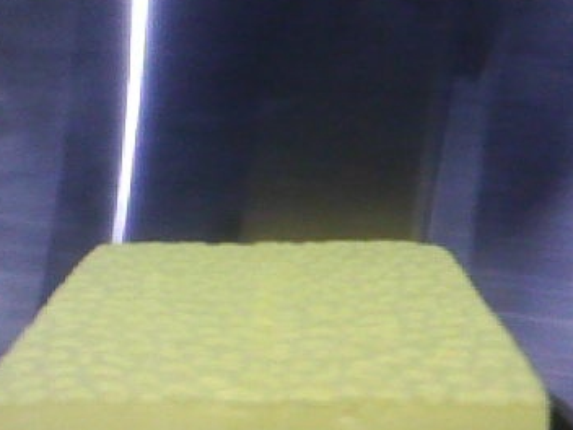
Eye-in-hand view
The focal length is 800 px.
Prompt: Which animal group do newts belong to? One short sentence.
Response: Newts are amphibians.

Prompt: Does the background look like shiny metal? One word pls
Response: Yes

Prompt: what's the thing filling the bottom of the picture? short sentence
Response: It's a yellow block with a bumpy, sponge-like textured top.

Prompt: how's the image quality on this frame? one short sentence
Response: It's soft and grainy, with a dim background and a bright glare streak.

Prompt: farther from camera: point 456,272 or point 135,352?
Response: Given point 456,272 and point 135,352, the farther one from the lens is point 456,272.

